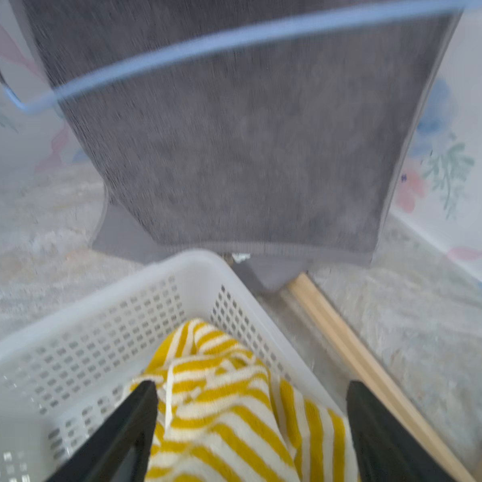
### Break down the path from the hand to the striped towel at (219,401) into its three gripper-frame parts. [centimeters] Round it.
Using the gripper's own axes, the move from the fingertips to the striped towel at (219,401) is 3 centimetres to the left, 11 centimetres down and 7 centimetres forward.

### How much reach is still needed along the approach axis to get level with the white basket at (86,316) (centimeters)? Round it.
The approach-axis offset between the TCP and the white basket at (86,316) is 13 centimetres.

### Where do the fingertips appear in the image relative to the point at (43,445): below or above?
In the image, the fingertips are above the point at (43,445).

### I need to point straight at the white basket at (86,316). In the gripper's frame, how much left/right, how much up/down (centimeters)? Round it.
Aligning the claw with the white basket at (86,316) in the end effector's frame takes 16 centimetres to the left and 8 centimetres down.

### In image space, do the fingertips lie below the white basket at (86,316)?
Yes.

